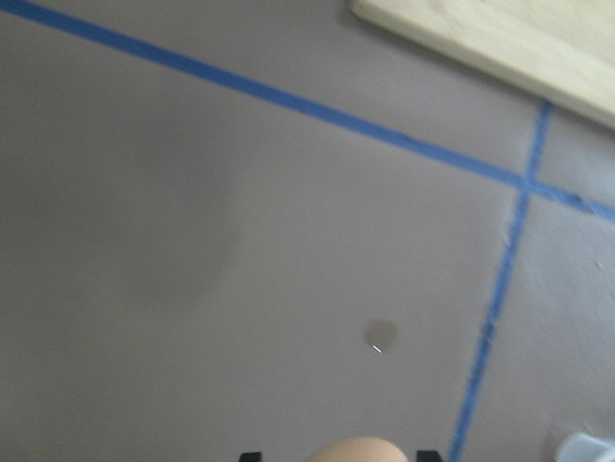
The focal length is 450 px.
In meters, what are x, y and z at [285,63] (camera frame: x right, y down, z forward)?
(-0.014, -0.107, 0.280)

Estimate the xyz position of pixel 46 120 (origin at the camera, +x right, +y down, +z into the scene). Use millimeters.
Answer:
(-145, -63, 247)

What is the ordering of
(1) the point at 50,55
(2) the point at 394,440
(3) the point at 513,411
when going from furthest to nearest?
(3) the point at 513,411
(2) the point at 394,440
(1) the point at 50,55

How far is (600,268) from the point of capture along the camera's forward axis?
338mm

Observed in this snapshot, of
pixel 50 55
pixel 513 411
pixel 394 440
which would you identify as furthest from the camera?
pixel 513 411

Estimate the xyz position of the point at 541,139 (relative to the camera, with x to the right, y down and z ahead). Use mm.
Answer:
(170, -69, 325)

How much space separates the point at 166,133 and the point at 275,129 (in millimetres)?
65

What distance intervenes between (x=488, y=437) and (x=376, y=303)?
0.423 feet

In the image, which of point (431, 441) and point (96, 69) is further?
point (431, 441)

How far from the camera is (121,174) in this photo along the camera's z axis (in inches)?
10.09

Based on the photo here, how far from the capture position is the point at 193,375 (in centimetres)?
26.5

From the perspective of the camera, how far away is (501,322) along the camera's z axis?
0.317m

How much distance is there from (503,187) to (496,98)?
0.206 ft

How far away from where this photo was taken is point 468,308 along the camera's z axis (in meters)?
0.310

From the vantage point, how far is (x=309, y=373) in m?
0.283

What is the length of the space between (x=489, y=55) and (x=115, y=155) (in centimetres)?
24.7

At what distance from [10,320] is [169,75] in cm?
16.3

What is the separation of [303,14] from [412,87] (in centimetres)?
8.5

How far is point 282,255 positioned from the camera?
0.279 metres

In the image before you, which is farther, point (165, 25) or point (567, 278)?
point (567, 278)

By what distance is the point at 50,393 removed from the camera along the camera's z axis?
24.7 cm

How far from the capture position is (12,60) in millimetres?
243

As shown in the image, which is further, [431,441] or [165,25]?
[431,441]
